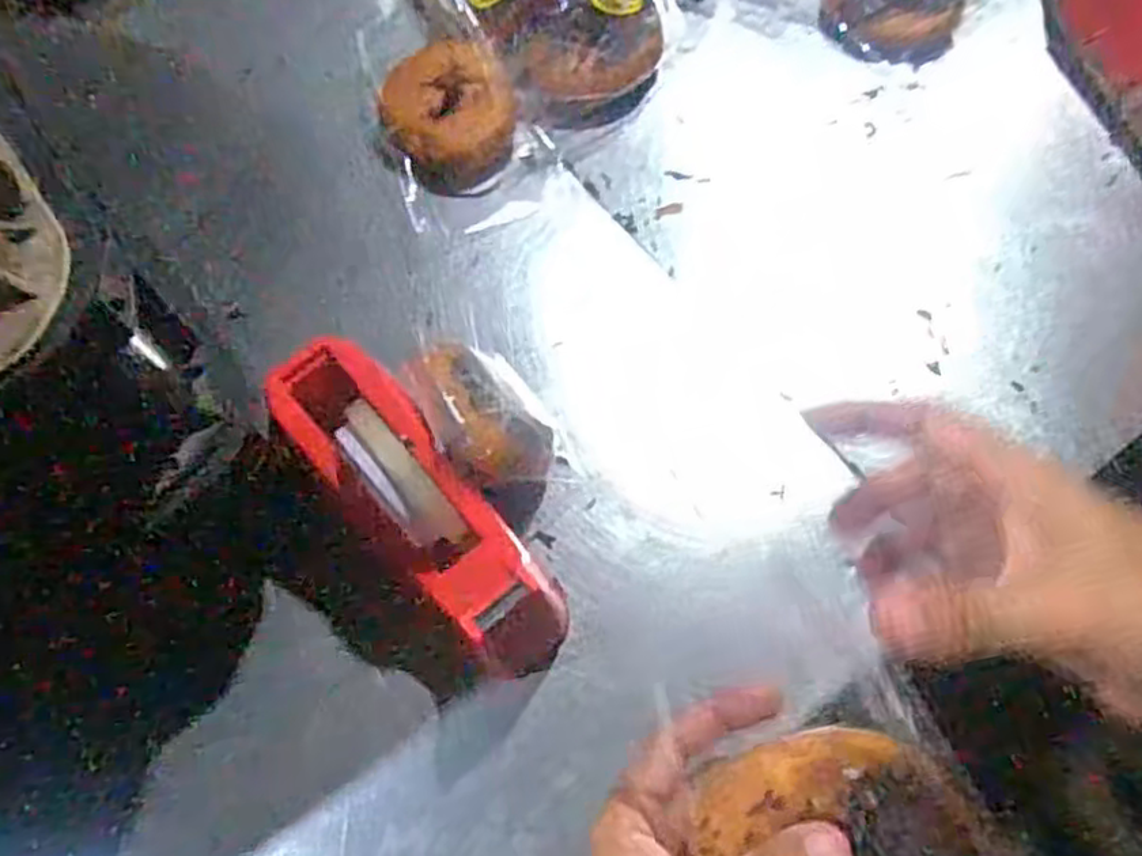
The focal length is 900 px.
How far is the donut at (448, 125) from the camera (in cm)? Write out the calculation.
Edge pixels: (447, 39), (447, 193)
Actual size ~ 11.0 cm
Size in pixels = 193 - 39 = 154 px
Distance = focal length * actual size / size in pixels = 900 * 11.0 / 154 = 64.3 cm
